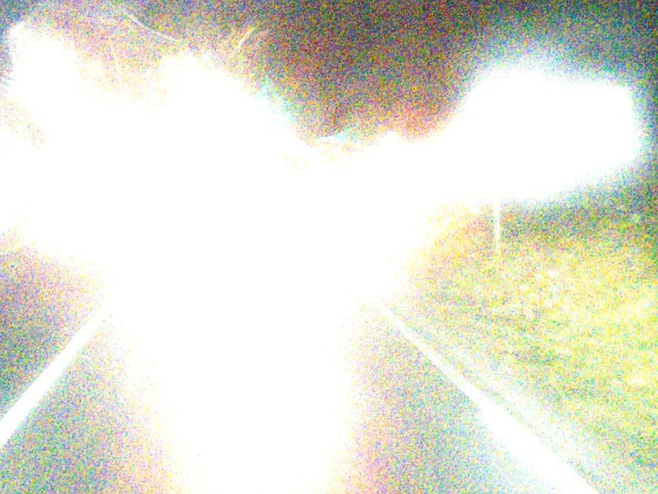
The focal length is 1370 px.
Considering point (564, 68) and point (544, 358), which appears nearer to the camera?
point (544, 358)

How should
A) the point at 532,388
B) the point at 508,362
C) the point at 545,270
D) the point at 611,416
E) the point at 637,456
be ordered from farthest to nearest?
the point at 545,270
the point at 508,362
the point at 532,388
the point at 611,416
the point at 637,456

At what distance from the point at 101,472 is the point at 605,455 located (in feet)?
8.86

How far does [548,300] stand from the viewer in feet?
45.5

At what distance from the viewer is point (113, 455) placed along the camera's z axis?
7492 mm

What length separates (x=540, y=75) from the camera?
19752mm

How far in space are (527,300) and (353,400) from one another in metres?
2.06

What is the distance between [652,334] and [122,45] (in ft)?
19.4

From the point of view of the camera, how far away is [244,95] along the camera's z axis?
45.1 feet

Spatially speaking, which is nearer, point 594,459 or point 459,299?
point 594,459

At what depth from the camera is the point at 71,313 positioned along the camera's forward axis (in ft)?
44.9

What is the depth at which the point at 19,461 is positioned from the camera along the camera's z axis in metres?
7.46

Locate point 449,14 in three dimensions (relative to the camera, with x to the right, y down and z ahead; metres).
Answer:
(1.54, -2.83, 17.46)

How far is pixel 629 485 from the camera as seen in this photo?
6.91 meters

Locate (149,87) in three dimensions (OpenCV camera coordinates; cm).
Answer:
(-181, -153, 1360)

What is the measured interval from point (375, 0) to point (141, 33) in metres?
4.60

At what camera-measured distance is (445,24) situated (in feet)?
57.4

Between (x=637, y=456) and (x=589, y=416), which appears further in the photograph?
(x=589, y=416)

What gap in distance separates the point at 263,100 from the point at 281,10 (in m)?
0.88

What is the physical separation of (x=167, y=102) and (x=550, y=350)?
480 centimetres

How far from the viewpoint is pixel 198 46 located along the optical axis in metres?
13.6

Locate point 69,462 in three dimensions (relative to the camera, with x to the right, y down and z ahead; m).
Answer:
(-1.45, 1.14, 7.65)

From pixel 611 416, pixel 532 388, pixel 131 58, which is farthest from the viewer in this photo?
pixel 131 58
